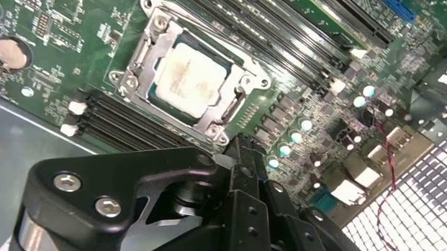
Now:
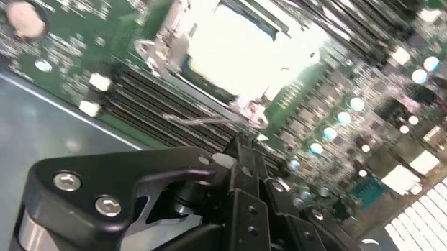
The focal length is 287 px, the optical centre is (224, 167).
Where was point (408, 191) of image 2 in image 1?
[354, 202]
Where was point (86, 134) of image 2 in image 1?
[66, 151]
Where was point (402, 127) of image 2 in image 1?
[349, 145]
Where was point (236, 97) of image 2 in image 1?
[198, 119]
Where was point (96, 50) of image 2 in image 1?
[74, 79]
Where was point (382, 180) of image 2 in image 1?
[332, 193]
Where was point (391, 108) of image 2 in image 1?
[338, 129]
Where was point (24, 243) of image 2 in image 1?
on the gripper
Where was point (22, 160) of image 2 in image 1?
[11, 173]
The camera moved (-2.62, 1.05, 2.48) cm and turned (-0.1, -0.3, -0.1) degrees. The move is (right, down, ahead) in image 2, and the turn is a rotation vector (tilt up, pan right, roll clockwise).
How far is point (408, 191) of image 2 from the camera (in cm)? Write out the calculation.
In image 1: (354, 202)
Lens distortion: small
With the camera's turn undone = (354, 202) rotated by (0.1, 0.3, 0.1) degrees = (356, 202)
Shift in x = 356 − 408 = -52 px
Pixels from centre = 356 − 224 = 132 px
Depth = (focal length × move right − pixels from centre × move ahead) ÷ shift = (287 × (-2.62) − 132 × 2.48) ÷ (-52) = (-751.94 − 327.36) ÷ (-52) = -1079.3 ÷ (-52) = 20.8 cm
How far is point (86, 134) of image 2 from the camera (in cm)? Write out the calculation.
In image 1: (66, 151)
Lens distortion: small
With the camera's turn undone = (66, 151) rotated by (0.1, 0.3, 0.1) degrees = (68, 150)
Shift in x = 68 − 86 = -18 px
Pixels from centre = 68 − 224 = -156 px
Depth = (focal length × move right − pixels from centre × move ahead) ÷ shift = (287 × (-2.62) − (-156) × 2.48) ÷ (-18) = (-751.94 − (-386.88)) ÷ (-18) = -365.06 ÷ (-18) = 20.3 cm
